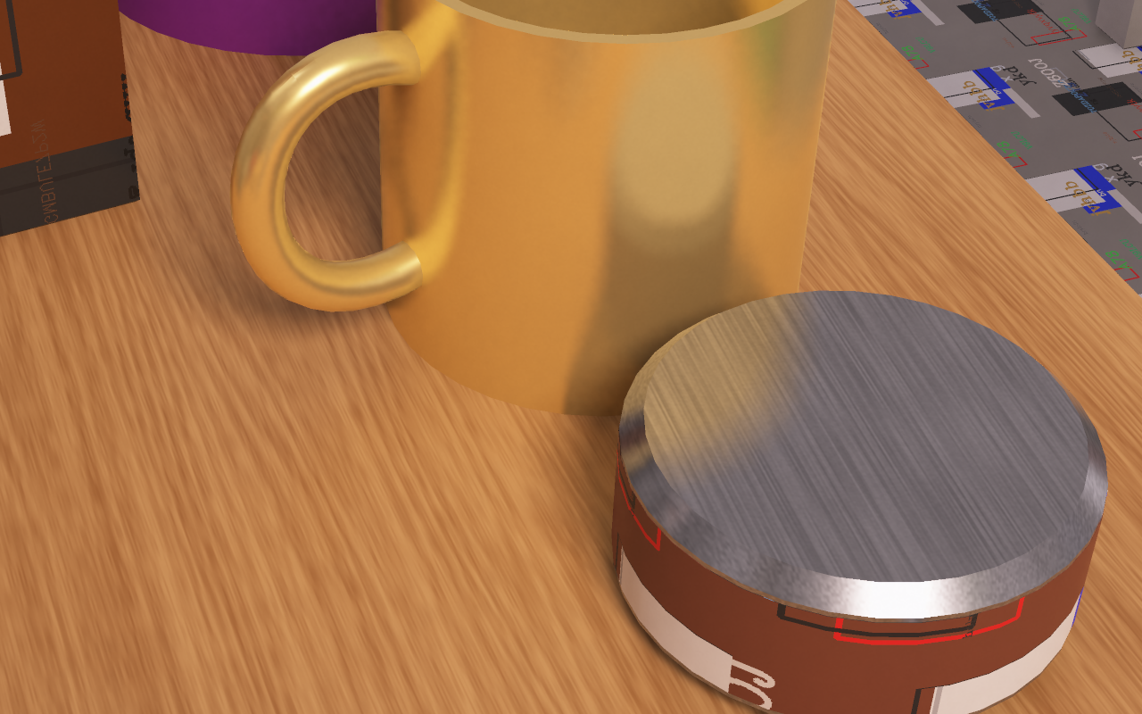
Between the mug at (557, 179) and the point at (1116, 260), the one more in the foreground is the mug at (557, 179).
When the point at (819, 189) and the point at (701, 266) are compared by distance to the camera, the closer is the point at (701, 266).
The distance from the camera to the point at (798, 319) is 38.6 cm.
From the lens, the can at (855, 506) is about 34.7 cm away.
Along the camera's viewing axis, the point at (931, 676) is 34.3 cm out.
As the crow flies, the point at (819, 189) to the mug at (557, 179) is 11.6 cm.
